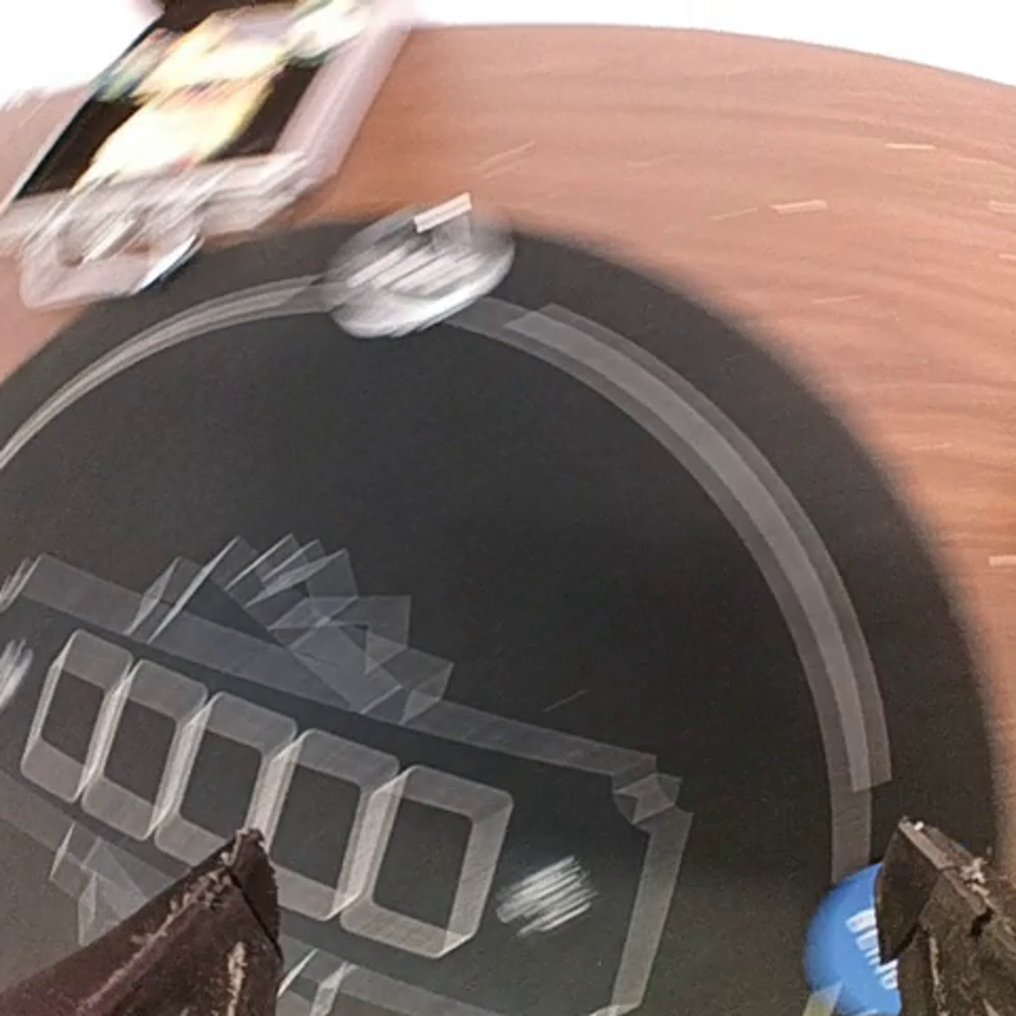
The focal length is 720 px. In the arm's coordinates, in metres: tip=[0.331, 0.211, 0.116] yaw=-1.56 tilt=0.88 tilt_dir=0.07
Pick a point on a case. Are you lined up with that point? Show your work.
Case: pixel (104, 238)
Going straight down, the gripper lands at: (615, 861)
Gap right in the picture ≈ -0.239 m
Gap up in the picture ≈ 0.257 m
Picture right, in the arm's axes = (cos(yaw), sin(yaw)) = (cos(-1.56), sin(-1.56)) = (0.011, -1.000)
Picture up, in the arm's axes = (-sin(yaw), cos(yaw)) = (1.000, 0.011)
Move = gap right × picture right + gap up × picture up = -0.239 × (0.011, -1.000) + 0.257 × (1.000, 0.011) = (0.254, 0.242) m
New position = tip + move = (0.331, 0.211) + (0.254, 0.242) = (0.585, 0.453) m
Distance to move = √(0.254² + 0.242²) = 0.351 m
Lined up (within 0.02 m)? 0.351 ≥ 0.02, so no
